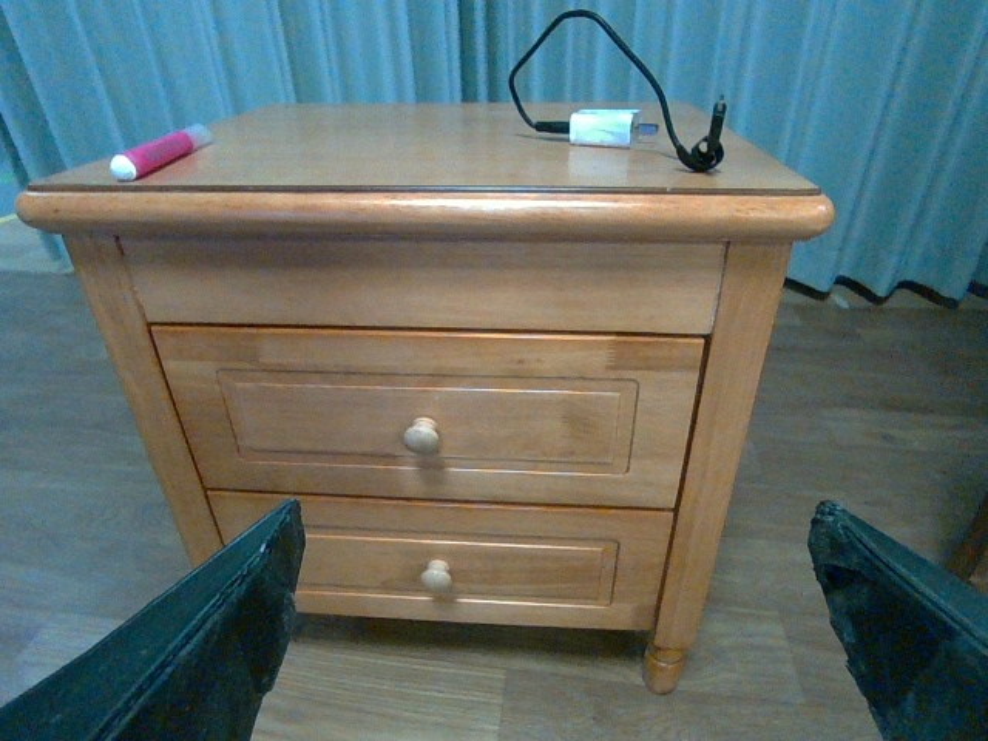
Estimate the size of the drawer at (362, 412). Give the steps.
Real span ≈ 36.6 cm
Edges: (179, 407), (689, 423)
Span in the image = √((689 − 179)² + (423 − 407)²) = 510 px
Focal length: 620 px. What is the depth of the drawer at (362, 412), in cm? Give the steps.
Depth = focal length × real span ÷ span in the image = 620 × 36.6 ÷ 510 = 44.5 cm
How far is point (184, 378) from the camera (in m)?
0.43
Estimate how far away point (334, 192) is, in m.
0.35
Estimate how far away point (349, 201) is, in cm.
35.1
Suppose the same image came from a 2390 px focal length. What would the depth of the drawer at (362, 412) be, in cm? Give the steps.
Depth = focal length × real span ÷ span in the image = 2390 × 36.6 ÷ 510 = 171.5 cm
